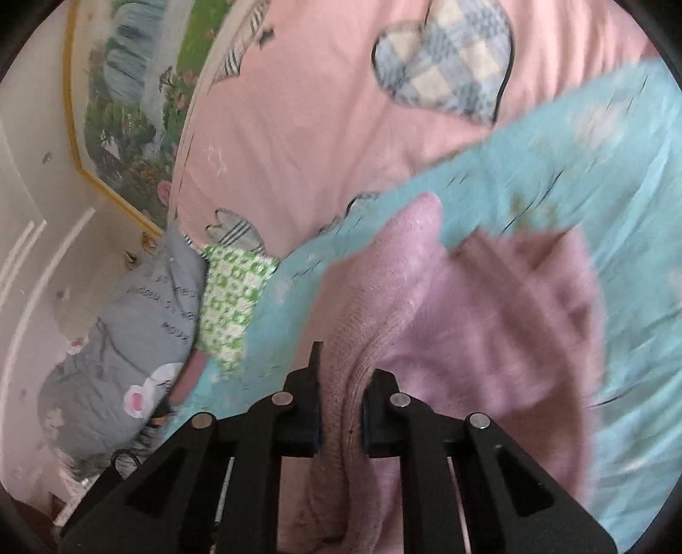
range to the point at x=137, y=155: 79.8 centimeters
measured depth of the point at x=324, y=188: 41.5 centimeters
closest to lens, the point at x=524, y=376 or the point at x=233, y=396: the point at x=524, y=376
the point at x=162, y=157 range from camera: 78.0 centimeters
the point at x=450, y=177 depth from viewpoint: 27.2 centimeters
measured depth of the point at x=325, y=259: 44.4 centimeters
